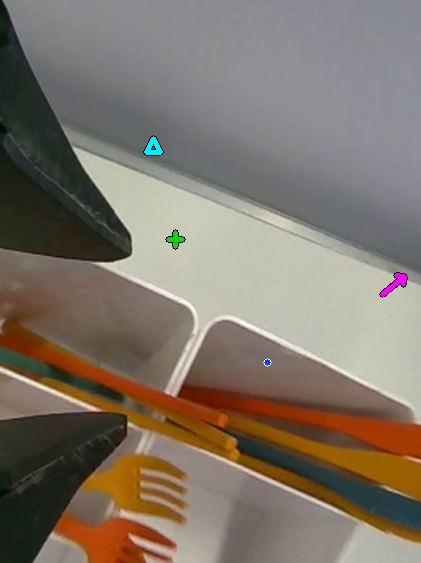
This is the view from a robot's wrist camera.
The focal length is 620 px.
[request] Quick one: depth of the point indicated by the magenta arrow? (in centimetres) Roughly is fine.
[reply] 45 cm
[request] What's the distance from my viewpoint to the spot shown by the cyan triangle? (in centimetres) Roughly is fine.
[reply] 44 cm
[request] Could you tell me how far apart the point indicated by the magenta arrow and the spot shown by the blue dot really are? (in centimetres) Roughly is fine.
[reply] 22 cm
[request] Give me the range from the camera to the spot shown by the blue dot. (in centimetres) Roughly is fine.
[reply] 26 cm
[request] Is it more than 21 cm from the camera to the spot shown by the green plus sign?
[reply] yes
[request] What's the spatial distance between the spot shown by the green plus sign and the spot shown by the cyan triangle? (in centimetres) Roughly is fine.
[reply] 8 cm
